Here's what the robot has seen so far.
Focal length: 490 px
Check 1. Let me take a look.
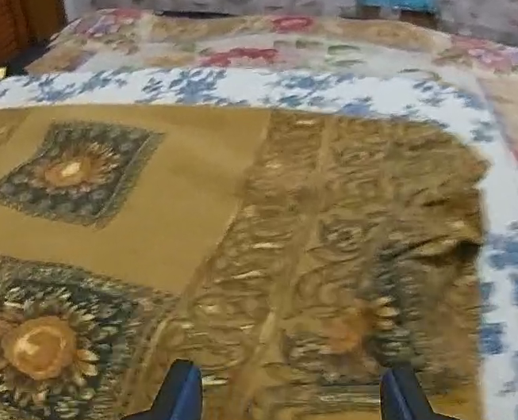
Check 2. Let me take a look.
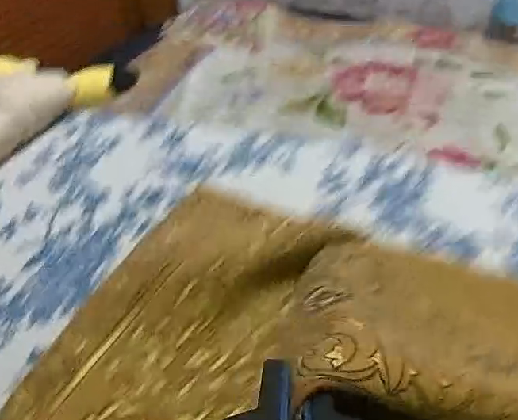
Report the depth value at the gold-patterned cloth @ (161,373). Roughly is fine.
193 mm.
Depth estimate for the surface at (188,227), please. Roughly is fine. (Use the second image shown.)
242 mm.
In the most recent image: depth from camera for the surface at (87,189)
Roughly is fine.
319 mm.
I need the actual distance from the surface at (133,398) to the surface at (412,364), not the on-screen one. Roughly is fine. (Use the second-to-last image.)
104 mm.
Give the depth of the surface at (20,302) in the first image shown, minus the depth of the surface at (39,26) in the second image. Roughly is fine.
-801 mm.
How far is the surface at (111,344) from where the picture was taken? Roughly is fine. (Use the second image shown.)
195 mm.
